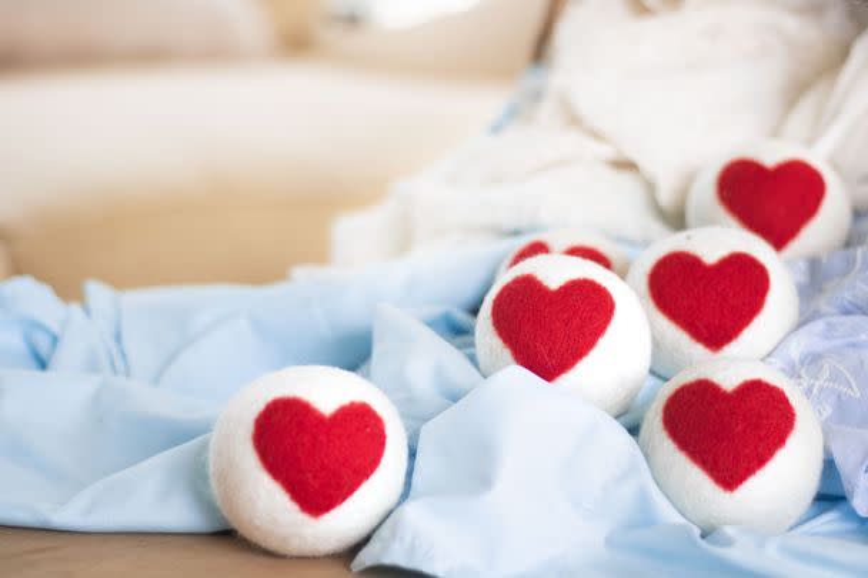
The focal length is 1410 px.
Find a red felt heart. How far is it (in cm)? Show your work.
Pixel: (319, 450)
Opposite edges: (253, 441), (381, 458)
Span in the image = sqrt((381 - 253)**2 + (458 - 441)**2) = 129 px
Actual span ~ 4.6 cm
Depth = focal length * actual span / span in the image = 1410 * 4.6 / 129 = 50.3 cm
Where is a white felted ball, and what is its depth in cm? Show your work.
Pixel: (307, 460)
Opposite edges: (216, 495), (401, 424)
Span in the image = sqrt((401 - 216)**2 + (495 - 424)**2) = 198 px
Actual span ~ 7.1 cm
Depth = focal length * actual span / span in the image = 1410 * 7.1 / 198 = 50.6 cm
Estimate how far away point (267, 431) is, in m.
0.50
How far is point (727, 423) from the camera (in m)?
0.51
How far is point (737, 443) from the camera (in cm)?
50.6
